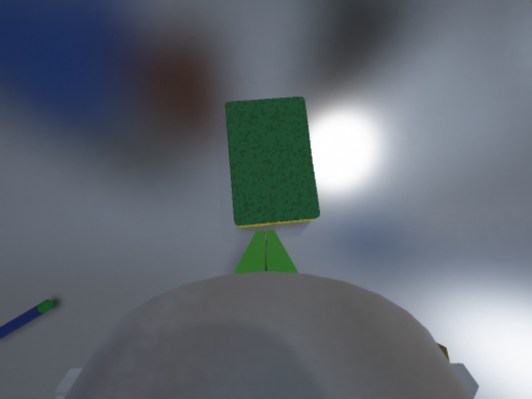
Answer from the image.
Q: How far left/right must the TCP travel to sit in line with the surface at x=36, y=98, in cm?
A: That's 22 centimetres left.
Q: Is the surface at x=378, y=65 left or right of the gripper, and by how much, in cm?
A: 12 centimetres right or so.
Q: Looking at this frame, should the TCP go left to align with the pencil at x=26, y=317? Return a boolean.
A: true
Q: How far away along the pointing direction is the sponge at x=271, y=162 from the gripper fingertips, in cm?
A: 11 centimetres more.
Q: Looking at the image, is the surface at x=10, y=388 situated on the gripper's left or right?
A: Left!
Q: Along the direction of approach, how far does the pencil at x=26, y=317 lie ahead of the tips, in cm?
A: 6 centimetres along the approach axis.
